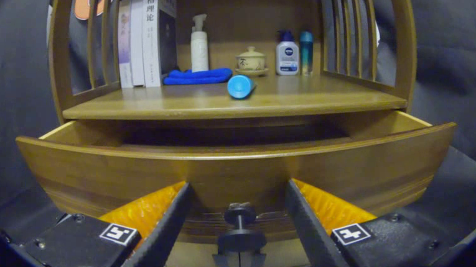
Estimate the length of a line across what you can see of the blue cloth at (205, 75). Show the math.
Physical size ≈ 14.7 cm
Endpoints: (164, 78), (232, 74)
Size in pixels = √((232 - 164)² + (78 - 74)²) = 68 px
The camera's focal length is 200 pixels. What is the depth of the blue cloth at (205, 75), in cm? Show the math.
Depth = focal length · physical size / size in pixels = 200 · 14.7 / 68 = 43.2 cm
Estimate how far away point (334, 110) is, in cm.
22.4
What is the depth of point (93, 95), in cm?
29.4
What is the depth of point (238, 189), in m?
0.136
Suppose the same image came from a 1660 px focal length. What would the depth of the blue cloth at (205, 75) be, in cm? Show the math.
Depth = focal length · physical size / size in pixels = 1660 · 14.7 / 68 = 358.9 cm
